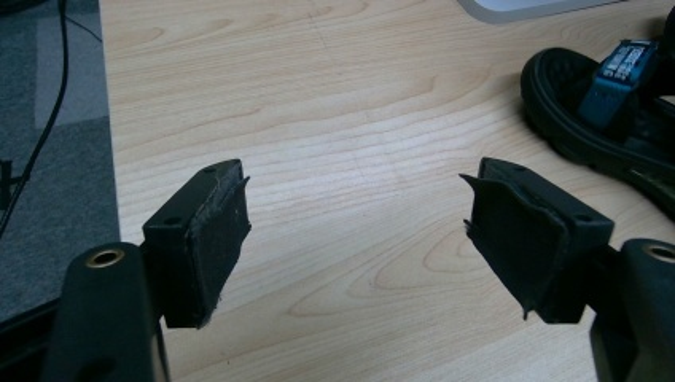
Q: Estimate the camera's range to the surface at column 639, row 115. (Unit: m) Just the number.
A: 0.214
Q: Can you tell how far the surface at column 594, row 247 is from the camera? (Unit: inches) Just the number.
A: 2.8
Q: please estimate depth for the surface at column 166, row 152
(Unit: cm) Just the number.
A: 20.4
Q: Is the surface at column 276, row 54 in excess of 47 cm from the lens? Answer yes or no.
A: No
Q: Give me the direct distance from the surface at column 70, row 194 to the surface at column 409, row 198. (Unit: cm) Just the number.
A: 94.9
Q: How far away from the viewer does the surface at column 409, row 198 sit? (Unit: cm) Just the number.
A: 20.7
